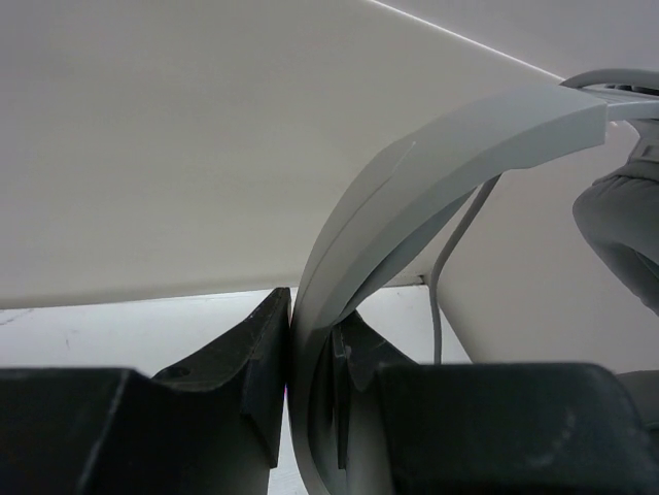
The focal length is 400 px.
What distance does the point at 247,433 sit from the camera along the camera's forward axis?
0.061 meters

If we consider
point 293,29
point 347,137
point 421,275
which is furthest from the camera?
point 421,275

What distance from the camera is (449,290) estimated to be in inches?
41.50

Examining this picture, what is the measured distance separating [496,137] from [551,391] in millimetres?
71

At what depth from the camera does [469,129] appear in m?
0.094

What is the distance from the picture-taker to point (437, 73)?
1.866ft

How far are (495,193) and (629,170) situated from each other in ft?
2.814

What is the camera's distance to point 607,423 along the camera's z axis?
0.030m

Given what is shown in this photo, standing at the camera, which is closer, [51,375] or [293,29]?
[51,375]

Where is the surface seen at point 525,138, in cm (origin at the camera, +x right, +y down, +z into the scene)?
(4.3, -2.5, 8.9)

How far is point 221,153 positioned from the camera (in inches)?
20.78

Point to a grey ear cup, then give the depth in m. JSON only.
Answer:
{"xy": [618, 228], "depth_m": 0.136}

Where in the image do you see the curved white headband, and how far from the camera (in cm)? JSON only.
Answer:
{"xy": [412, 197], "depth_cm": 9.2}

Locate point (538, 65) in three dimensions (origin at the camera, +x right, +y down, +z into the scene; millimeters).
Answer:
(335, -305, 649)

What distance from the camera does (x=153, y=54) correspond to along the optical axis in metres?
0.402

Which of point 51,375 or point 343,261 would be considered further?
point 343,261

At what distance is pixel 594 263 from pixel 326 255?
0.829 m

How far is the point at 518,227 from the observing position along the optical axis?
0.889 metres

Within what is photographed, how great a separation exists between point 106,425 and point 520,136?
0.300 feet
